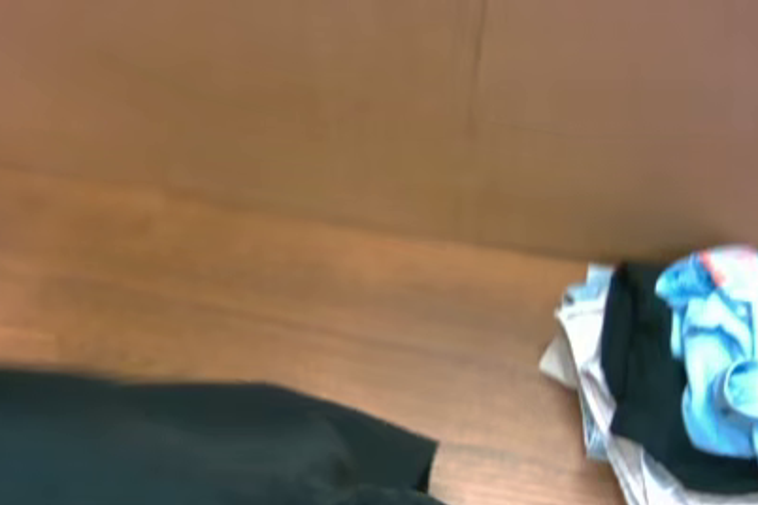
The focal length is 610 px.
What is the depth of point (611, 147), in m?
0.567
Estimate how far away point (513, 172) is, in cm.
62.8
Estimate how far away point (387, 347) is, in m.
0.687
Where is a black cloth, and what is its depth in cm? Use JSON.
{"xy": [647, 375], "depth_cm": 50.5}
